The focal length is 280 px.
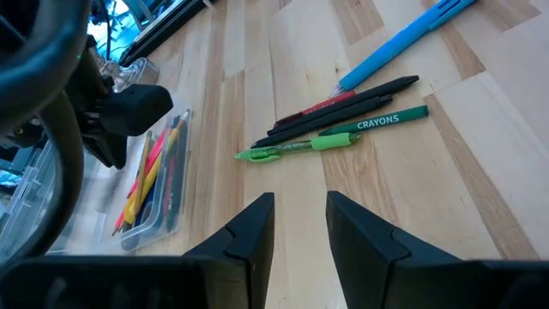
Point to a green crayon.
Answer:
(377, 122)

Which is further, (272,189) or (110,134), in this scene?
(110,134)

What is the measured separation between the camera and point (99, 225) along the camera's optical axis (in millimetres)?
424

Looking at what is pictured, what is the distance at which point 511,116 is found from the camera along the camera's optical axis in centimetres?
17.1

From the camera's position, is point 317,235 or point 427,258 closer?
point 427,258

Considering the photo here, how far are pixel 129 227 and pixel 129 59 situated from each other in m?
0.510

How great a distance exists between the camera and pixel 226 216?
0.901 feet

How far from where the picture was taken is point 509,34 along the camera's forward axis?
0.640 ft

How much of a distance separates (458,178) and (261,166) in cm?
16.8

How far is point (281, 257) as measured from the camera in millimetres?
219

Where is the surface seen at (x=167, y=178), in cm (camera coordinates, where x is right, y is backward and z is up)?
(-12.8, -32.6, -2.4)

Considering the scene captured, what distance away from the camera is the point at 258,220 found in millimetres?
79

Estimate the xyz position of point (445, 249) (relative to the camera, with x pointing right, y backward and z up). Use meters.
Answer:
(0.098, -0.160, -0.053)

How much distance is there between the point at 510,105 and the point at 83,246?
1.771 ft

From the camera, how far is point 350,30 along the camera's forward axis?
294 mm

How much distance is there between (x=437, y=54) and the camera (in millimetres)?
221

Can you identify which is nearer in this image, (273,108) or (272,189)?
(272,189)

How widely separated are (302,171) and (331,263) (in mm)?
83
